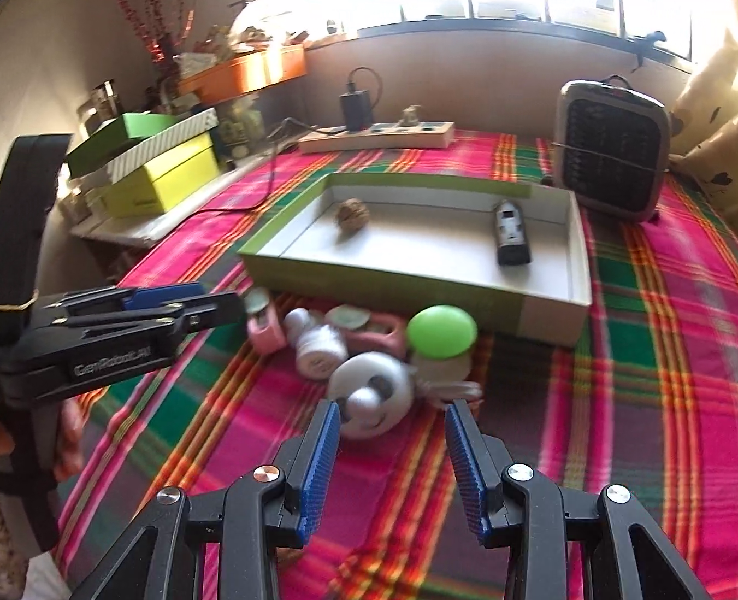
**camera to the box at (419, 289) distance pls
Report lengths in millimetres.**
190 millimetres

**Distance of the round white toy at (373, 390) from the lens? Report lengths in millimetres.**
150 millimetres

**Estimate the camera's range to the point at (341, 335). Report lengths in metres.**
0.185 metres

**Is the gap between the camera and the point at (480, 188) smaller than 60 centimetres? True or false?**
true

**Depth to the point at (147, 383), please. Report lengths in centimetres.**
20.9 centimetres

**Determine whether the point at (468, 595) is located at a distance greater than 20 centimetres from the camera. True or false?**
false

